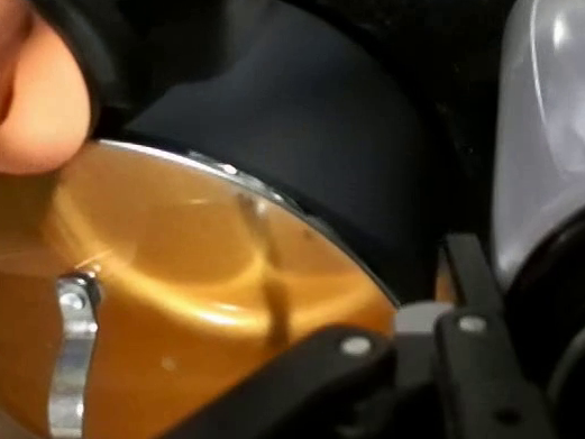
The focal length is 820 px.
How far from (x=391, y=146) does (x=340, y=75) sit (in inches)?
1.34

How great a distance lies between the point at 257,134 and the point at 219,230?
17.3cm

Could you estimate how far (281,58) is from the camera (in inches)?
12.09

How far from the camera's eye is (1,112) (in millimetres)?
229

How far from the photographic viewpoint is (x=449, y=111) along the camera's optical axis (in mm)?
385

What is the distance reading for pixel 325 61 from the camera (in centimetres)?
32.0

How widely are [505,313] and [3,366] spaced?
0.314m

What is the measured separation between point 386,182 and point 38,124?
12.5 cm

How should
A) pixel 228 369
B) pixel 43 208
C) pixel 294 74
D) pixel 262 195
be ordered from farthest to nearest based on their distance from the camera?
pixel 228 369 → pixel 43 208 → pixel 294 74 → pixel 262 195

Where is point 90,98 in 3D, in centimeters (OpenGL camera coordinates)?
(-5.4, 3.3, -22.5)

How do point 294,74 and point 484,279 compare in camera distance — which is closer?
point 484,279

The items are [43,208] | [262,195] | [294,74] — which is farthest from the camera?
[43,208]

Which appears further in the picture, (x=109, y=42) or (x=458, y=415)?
(x=109, y=42)

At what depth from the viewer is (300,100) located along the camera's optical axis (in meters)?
0.292

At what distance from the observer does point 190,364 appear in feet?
1.535

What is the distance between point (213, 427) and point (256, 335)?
1.234 feet

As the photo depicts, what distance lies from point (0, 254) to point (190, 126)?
18.0 centimetres

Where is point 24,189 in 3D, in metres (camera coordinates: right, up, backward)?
(-0.130, 0.015, -0.411)

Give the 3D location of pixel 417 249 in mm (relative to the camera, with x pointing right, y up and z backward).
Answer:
(46, -11, -297)

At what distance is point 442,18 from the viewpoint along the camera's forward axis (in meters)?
0.356

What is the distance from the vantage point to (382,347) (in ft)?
0.396

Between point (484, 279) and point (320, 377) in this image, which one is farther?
point (484, 279)

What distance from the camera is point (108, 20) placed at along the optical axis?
0.707 feet
